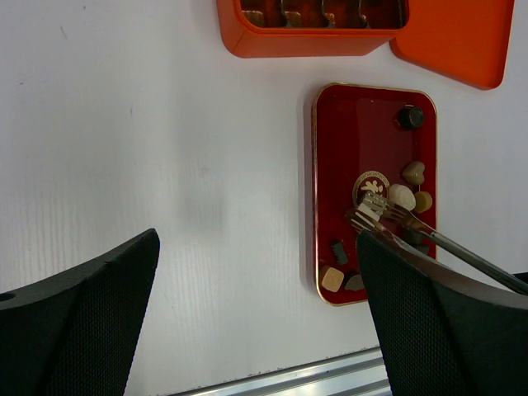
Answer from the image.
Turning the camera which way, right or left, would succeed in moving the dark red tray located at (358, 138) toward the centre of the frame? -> right
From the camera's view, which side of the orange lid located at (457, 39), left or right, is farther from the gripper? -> right
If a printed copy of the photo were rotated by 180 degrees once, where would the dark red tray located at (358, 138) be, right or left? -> left
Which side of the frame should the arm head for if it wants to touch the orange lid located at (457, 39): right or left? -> right
